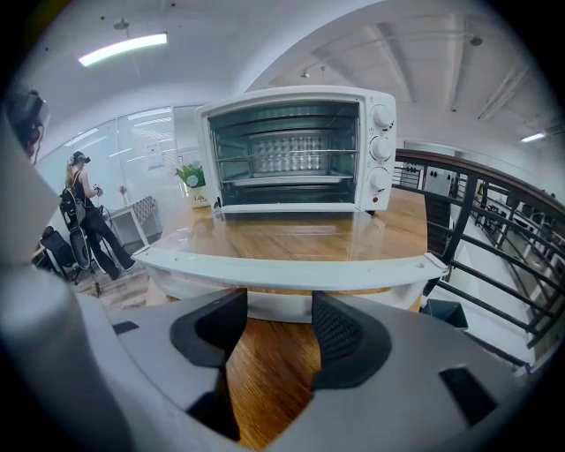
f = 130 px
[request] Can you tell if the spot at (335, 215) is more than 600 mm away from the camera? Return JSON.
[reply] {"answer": false}
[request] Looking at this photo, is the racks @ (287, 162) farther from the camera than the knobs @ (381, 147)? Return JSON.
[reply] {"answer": true}
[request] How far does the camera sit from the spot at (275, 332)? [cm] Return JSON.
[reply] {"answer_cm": 10.7}
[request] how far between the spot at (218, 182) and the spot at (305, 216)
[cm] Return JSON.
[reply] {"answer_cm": 22.0}
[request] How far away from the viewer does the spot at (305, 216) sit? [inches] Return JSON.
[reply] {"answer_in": 11.7}
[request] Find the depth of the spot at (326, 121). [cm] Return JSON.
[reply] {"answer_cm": 27.9}
